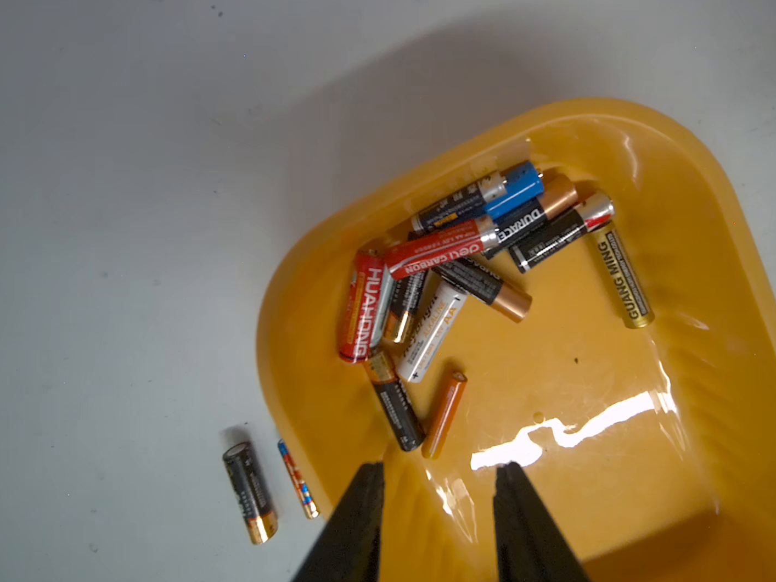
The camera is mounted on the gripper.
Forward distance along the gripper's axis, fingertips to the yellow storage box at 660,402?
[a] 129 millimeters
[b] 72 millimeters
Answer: [b]
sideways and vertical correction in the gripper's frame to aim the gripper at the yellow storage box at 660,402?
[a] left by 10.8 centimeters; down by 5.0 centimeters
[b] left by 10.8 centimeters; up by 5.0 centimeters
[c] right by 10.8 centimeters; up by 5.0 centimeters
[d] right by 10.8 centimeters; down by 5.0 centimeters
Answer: [d]
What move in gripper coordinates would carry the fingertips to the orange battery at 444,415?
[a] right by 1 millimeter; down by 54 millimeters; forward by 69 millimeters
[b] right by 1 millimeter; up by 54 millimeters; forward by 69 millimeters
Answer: [a]
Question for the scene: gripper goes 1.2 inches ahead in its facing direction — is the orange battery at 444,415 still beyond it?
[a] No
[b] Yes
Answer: [b]
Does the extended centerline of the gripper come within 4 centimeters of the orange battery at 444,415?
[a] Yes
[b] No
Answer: [b]
